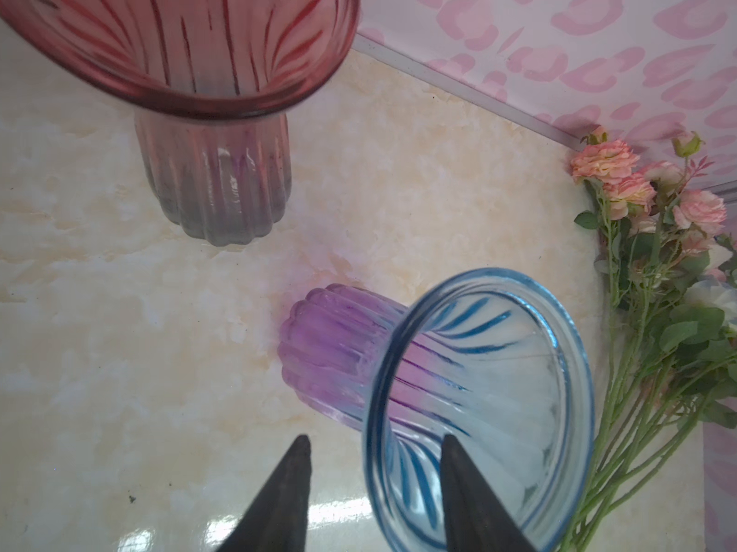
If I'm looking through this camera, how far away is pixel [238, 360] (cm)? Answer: About 27.7 cm.
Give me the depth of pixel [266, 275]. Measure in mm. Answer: 290 mm or so.
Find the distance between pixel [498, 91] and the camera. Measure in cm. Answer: About 41.9 cm from the camera.
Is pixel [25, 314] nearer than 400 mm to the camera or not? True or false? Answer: True.
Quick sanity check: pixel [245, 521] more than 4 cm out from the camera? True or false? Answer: True.
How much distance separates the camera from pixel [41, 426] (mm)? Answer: The camera is 226 mm from pixel [41, 426].
